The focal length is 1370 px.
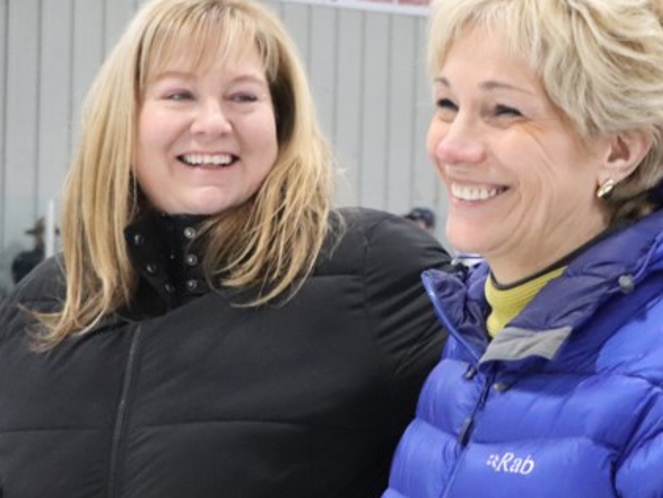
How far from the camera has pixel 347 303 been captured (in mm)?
1452

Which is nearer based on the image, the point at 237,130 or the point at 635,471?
the point at 635,471

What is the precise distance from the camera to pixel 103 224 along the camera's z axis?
1.56 m

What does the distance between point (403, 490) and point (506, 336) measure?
0.60 feet

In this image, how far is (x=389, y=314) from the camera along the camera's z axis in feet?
4.76

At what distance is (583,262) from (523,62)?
17 cm

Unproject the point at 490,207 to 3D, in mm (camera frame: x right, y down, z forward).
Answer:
(131, -34, 1132)

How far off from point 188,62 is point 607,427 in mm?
707

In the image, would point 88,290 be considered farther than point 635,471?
Yes

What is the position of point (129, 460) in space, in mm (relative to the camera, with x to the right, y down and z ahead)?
(-211, 222, 1421)

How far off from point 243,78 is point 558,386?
0.61m

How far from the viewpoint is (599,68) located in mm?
1052

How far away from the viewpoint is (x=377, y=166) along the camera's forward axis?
12.1 meters

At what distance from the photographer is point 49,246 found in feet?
29.8

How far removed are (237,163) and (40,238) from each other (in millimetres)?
7813

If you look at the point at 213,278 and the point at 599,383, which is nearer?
the point at 599,383

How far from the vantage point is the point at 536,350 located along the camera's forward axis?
1.07 meters

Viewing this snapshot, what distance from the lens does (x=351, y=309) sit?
145cm

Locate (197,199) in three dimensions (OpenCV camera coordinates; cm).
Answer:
(-15, -5, 150)

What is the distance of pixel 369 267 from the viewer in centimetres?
147

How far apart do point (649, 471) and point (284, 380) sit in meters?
0.52
